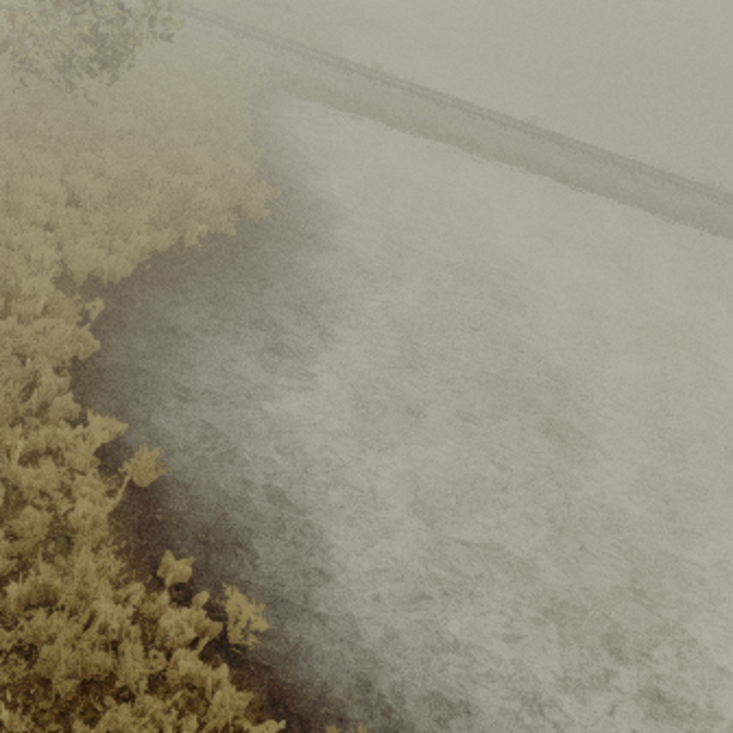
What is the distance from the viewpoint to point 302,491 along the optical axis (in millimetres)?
8897

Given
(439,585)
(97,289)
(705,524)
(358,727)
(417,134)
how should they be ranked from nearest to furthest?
(358,727), (439,585), (97,289), (705,524), (417,134)

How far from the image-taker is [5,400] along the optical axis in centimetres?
742

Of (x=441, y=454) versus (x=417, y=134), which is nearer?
(x=441, y=454)

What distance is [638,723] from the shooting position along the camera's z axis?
8.03 meters

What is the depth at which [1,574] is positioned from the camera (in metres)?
6.13

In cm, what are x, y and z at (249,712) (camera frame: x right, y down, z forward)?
(-107, 314, 604)

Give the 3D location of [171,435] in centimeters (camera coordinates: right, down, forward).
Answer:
(-255, 91, 874)

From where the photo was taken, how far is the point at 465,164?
27.4 metres

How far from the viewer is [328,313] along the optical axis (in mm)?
13136

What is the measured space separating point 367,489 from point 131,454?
320cm

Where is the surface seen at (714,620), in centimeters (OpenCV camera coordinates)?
(478, 359, 1021)

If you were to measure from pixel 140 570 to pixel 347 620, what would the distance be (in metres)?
2.30

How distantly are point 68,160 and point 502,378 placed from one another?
9.42 m

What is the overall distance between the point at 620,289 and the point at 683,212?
37.3ft

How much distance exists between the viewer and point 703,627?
32.8 feet

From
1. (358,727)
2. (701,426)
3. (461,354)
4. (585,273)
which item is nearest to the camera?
(358,727)

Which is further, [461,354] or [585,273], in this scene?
[585,273]

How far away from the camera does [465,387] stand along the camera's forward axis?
42.3ft

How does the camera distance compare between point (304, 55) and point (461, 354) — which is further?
point (304, 55)
